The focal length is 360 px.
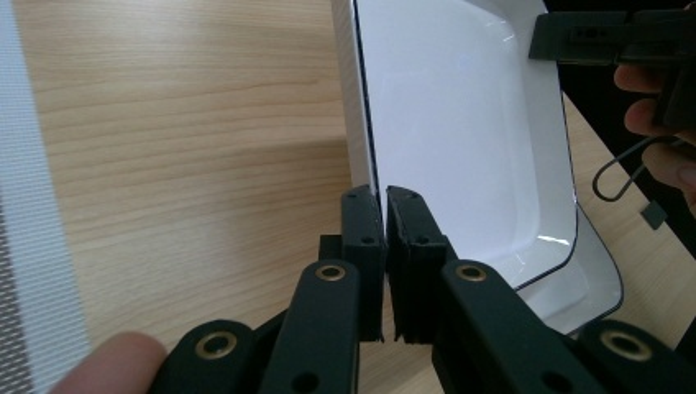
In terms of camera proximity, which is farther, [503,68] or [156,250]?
[503,68]

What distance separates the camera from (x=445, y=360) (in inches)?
2.78

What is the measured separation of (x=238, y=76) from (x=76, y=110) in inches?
3.14

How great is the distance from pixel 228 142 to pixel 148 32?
7.5 centimetres

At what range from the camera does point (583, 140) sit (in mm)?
371

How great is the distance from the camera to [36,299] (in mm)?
114

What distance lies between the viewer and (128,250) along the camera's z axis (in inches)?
5.23

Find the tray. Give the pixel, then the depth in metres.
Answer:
[460,123], 0.180 metres

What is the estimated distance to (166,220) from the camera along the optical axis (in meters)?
0.144

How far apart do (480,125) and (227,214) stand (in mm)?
134

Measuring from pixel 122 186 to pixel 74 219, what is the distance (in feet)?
0.066

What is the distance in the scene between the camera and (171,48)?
187 millimetres

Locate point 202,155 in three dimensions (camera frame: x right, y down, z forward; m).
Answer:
(-0.068, -0.020, 0.166)

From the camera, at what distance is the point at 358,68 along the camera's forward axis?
109mm

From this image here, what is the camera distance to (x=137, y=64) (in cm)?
17.2

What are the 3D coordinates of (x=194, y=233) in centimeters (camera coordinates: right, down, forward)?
(-6.3, 1.5, 14.7)

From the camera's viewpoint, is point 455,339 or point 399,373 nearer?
point 455,339
